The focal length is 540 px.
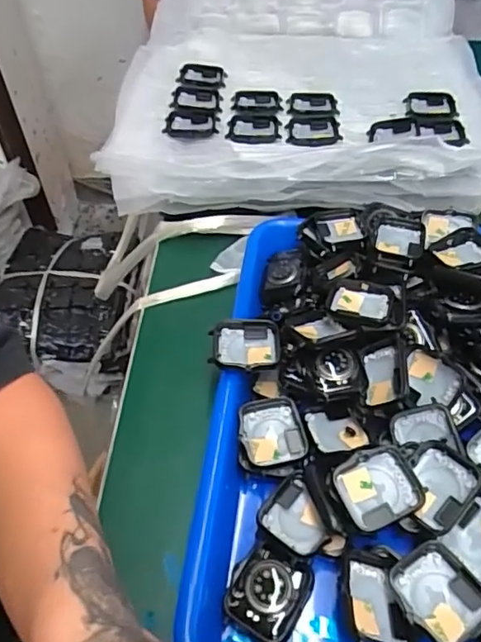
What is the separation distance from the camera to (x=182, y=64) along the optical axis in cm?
56.6

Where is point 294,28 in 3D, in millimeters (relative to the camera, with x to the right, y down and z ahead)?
(63, -339, 611)

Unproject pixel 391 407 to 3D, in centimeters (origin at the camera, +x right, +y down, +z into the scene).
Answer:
(9.2, 5.2, 33.0)

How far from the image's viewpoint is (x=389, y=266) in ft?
1.254

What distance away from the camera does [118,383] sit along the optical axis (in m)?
1.207

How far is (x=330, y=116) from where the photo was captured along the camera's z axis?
485 mm

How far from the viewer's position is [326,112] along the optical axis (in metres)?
0.492

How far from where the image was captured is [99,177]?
1636 millimetres

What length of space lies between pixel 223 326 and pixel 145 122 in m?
0.237

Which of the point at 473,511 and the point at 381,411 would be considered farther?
the point at 381,411

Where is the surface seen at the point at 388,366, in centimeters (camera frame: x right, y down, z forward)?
(9.6, 2.9, 35.1)

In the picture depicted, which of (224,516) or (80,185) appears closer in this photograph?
(224,516)

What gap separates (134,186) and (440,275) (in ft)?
0.875

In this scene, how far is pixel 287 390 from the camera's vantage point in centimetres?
35.4

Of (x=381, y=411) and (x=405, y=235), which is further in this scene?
(x=405, y=235)

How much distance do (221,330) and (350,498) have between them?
5.24 inches

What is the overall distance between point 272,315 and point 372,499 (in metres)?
0.132

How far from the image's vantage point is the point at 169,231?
0.479 m

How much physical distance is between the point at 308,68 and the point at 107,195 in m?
1.199

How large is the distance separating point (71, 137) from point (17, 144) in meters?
0.348

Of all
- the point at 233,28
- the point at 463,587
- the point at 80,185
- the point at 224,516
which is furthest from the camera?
the point at 80,185

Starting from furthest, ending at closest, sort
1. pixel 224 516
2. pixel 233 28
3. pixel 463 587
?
pixel 233 28
pixel 224 516
pixel 463 587

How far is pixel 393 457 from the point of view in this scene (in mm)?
304
